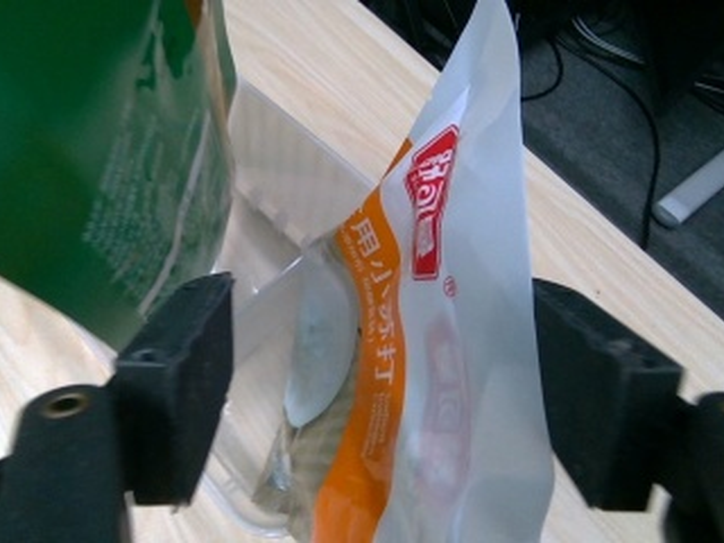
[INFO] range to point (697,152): 142.8 cm
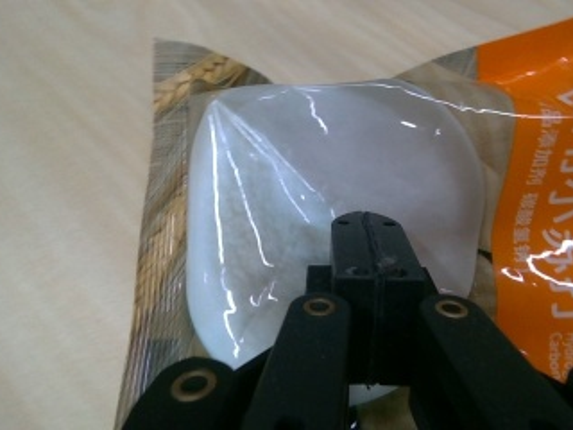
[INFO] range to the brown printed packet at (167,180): 14.1 cm
